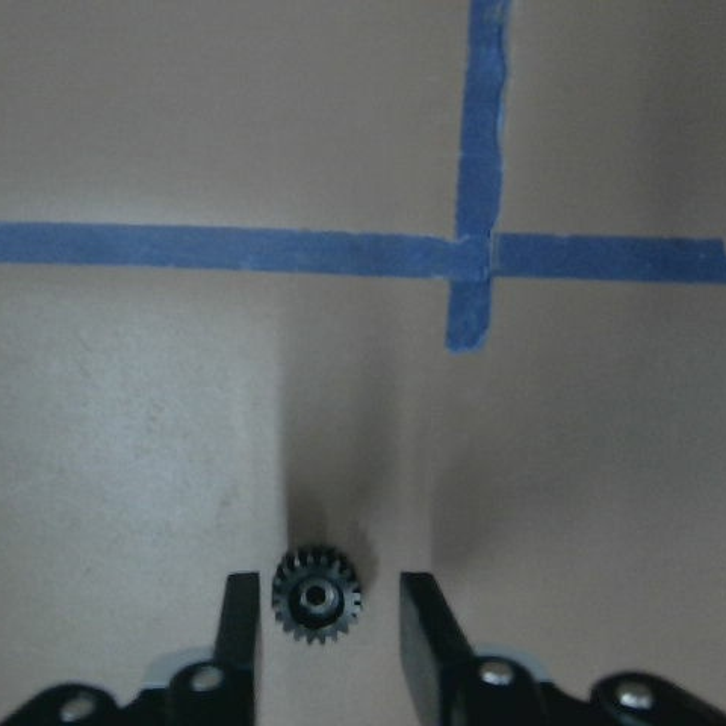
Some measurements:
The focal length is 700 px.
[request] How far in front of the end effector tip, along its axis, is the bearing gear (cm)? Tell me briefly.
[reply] The bearing gear: 1.3 centimeters.
